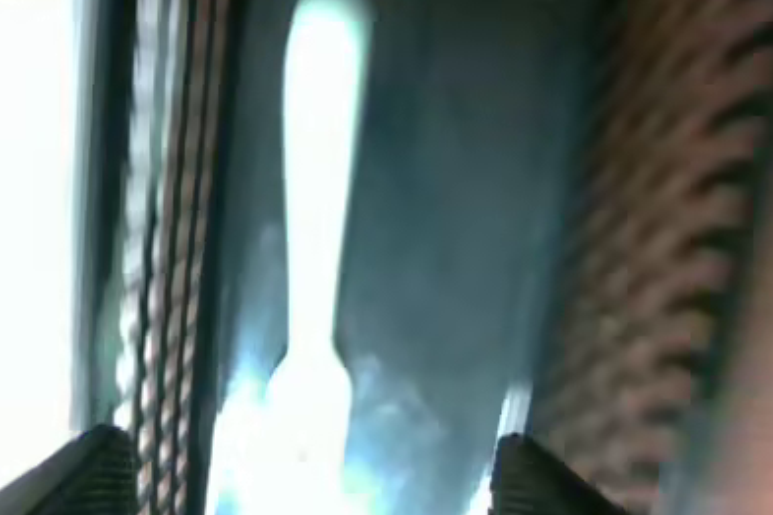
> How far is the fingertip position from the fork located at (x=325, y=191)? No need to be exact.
The fork located at (x=325, y=191) is 0.10 m away.
